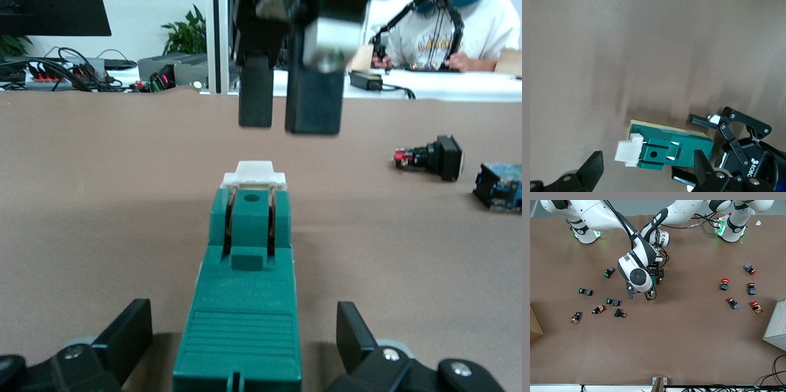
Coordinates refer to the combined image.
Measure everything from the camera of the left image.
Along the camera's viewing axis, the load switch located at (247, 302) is 12.8 centimetres out.
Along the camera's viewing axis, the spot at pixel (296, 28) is 12.4 centimetres out.
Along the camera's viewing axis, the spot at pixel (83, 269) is 18.6 centimetres out.
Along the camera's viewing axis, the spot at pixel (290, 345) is 11.2 centimetres out.
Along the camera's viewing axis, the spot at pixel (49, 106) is 53.0 centimetres out.
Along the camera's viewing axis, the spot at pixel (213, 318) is 12.0 centimetres out.
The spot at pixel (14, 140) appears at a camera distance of 38.0 centimetres.
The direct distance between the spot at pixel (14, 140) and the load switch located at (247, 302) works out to 40.4 centimetres.
